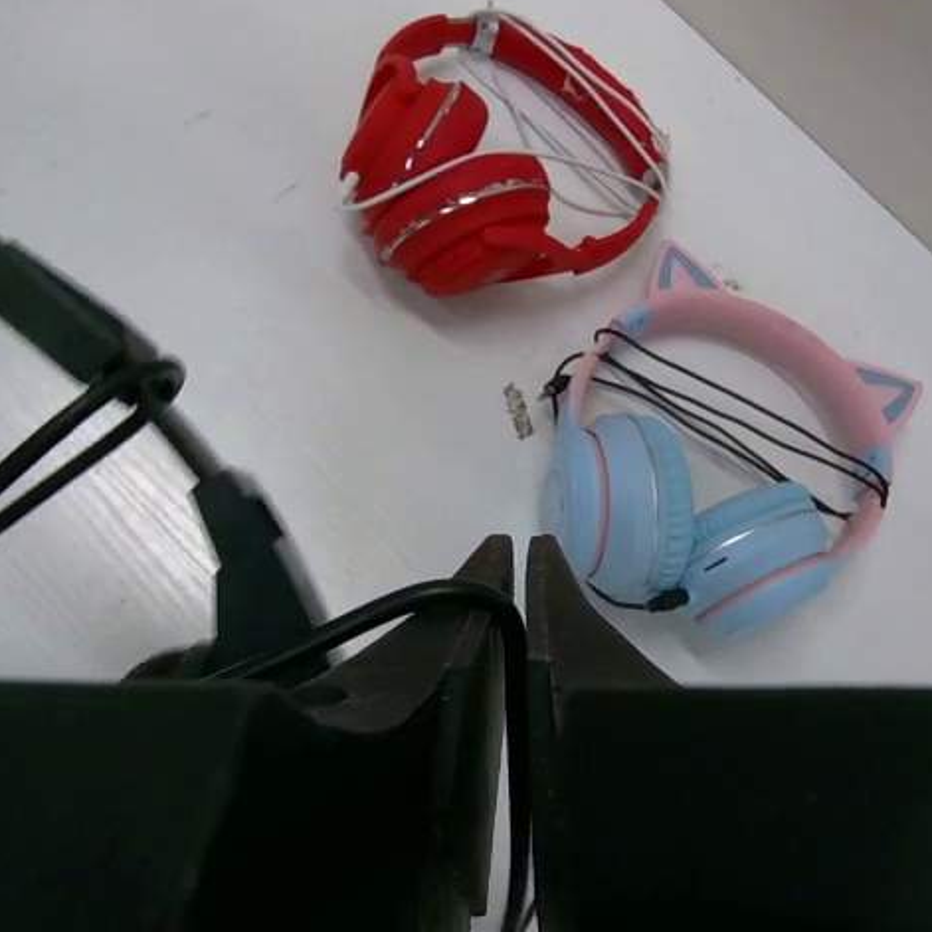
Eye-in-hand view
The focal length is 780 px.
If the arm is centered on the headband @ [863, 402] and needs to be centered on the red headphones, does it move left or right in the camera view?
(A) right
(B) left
B
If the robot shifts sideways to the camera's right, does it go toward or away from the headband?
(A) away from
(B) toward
B
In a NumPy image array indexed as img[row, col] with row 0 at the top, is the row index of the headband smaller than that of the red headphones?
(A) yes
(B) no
B
